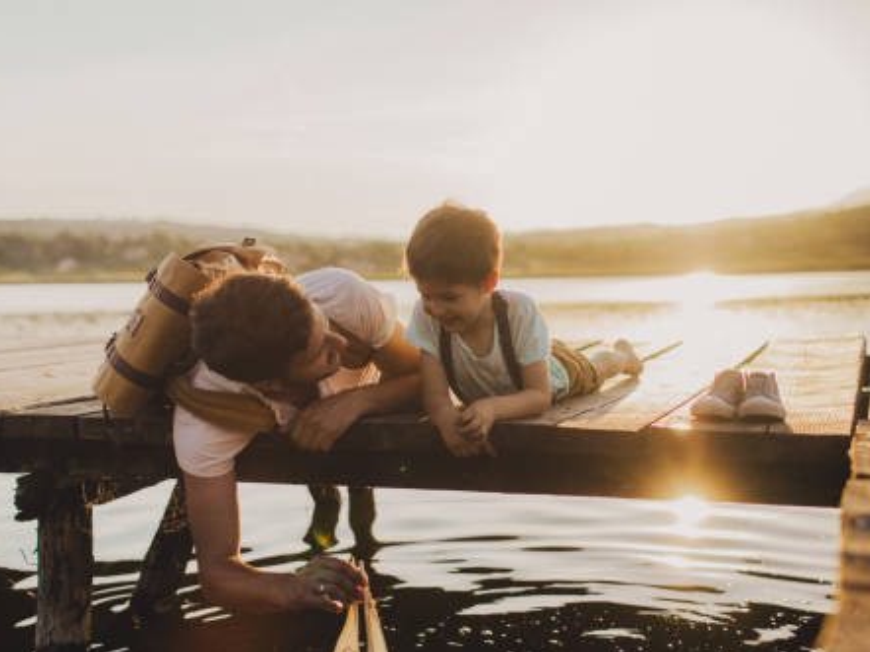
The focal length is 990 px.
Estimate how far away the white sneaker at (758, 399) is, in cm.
397.9
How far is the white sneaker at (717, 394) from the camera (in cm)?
402.7
